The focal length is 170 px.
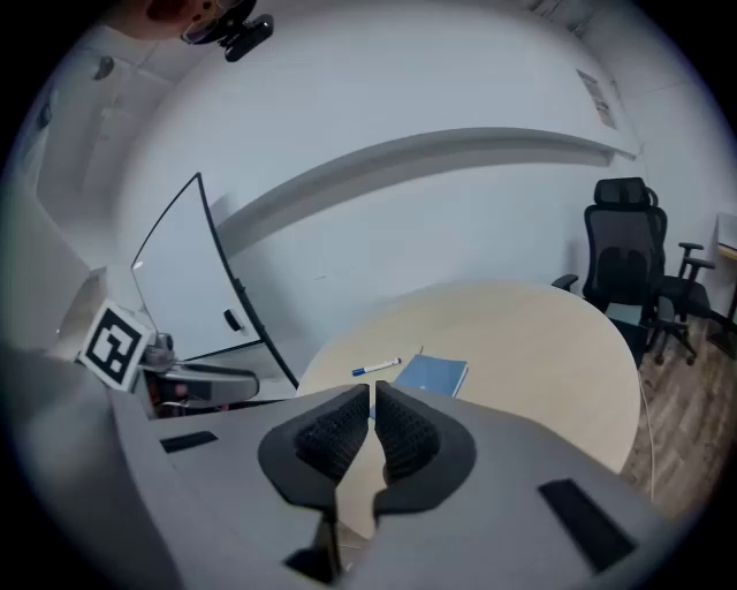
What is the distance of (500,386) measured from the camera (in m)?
0.296

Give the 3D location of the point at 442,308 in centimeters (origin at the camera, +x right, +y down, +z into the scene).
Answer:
(30.9, 5.6, 70.8)

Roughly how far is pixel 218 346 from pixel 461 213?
5.477 feet

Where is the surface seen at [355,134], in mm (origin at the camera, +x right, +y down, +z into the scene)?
(-68, -734, 624)

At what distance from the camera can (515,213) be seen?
31.31 inches

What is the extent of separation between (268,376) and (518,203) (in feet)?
7.610

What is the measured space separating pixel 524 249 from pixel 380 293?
95.2 centimetres

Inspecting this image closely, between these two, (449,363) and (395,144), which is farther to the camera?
(395,144)

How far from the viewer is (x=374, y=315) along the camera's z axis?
0.886m

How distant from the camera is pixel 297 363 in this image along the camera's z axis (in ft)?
4.162

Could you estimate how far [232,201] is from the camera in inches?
29.64

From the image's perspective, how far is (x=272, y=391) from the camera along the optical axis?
1467 mm

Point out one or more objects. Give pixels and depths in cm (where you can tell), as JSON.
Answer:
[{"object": "notebook", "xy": [435, 373], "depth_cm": 39.8}, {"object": "whiteboard", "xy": [185, 281]}]

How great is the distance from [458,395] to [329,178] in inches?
42.40

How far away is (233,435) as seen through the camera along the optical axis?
42 millimetres

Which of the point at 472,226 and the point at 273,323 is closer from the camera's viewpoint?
the point at 472,226

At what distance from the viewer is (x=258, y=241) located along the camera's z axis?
977 mm

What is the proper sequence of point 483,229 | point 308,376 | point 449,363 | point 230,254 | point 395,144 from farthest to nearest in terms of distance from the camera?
point 230,254
point 483,229
point 395,144
point 308,376
point 449,363
